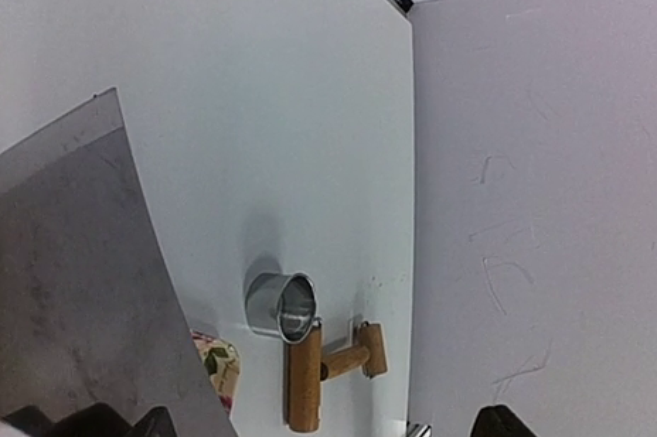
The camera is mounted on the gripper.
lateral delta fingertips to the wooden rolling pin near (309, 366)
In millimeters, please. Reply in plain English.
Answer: The horizontal offset in the image from the tool tip to the wooden rolling pin near (309, 366) is 24 mm left.
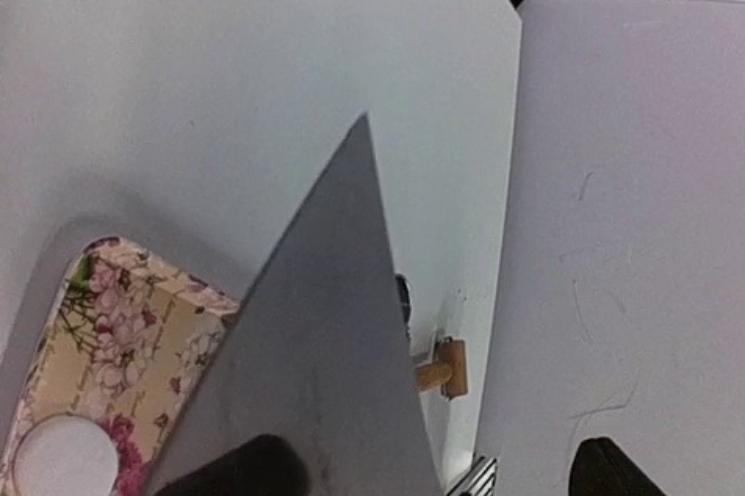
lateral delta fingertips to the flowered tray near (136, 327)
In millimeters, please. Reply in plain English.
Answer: The horizontal offset in the image from the tool tip to the flowered tray near (136, 327) is 136 mm left.
